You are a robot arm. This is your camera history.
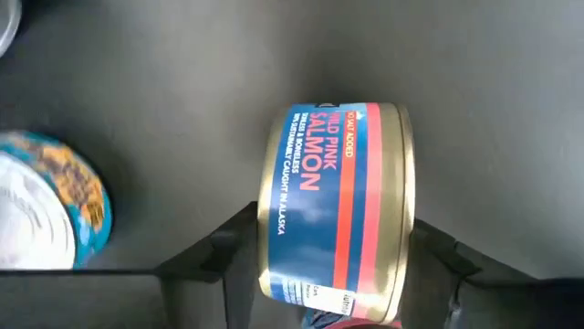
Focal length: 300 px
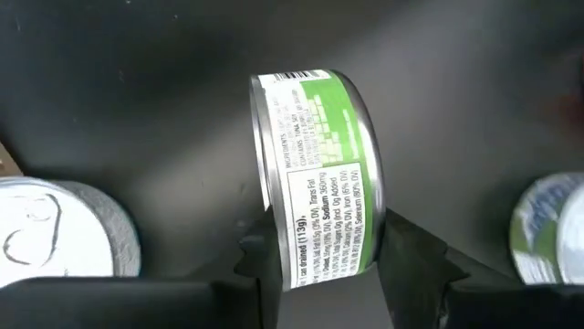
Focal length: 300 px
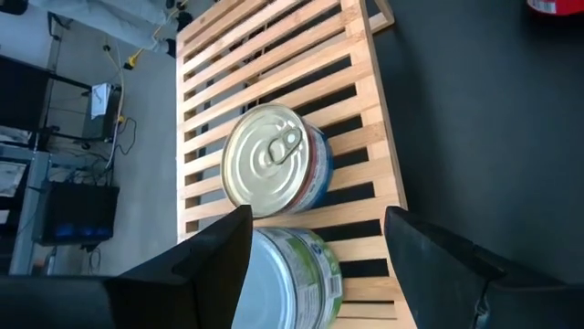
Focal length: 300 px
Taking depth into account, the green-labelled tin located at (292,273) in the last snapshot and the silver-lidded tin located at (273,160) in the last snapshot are 0.08 m apart.
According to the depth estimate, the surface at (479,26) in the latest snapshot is 0.34 m from the camera.
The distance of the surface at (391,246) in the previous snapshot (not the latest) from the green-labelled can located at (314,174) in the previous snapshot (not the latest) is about 0.03 m.
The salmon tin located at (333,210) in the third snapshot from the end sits 0.08 m from the camera.
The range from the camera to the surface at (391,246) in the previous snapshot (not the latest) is 0.07 m.
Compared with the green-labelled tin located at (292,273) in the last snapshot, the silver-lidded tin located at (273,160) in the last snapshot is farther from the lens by 0.05 m.
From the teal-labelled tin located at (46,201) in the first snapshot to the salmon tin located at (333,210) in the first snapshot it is 0.14 m.
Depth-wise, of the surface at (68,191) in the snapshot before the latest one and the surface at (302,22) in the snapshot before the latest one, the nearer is the surface at (68,191) in the snapshot before the latest one.
